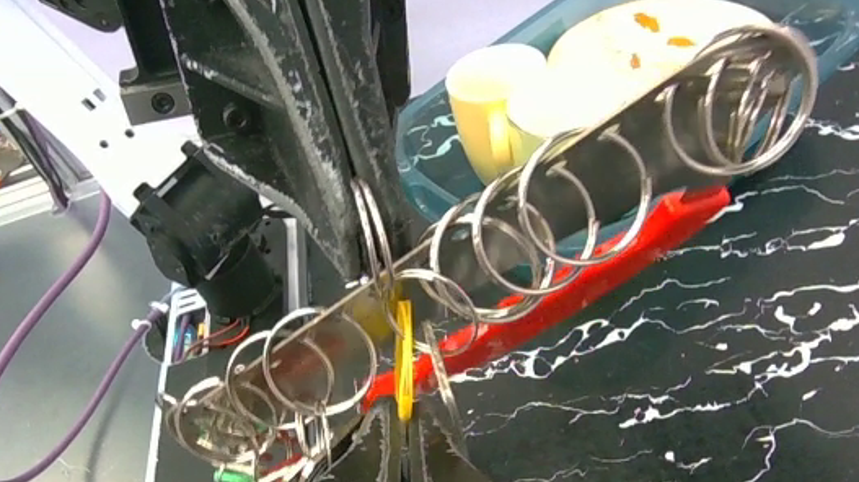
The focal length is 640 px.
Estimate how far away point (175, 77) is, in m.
0.167
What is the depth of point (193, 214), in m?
0.447
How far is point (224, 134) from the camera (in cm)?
16.6
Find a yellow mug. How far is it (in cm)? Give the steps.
Pixel: (483, 78)
Edge pixels: (469, 161), (504, 44)
Size in pixels = sqrt((504 - 469)^2 + (161 - 44)^2) = 122 px
Real size: about 9.9 cm
Distance from the camera = focal length * real size / size in pixels = 640 * 9.9 / 122 = 51.9 cm
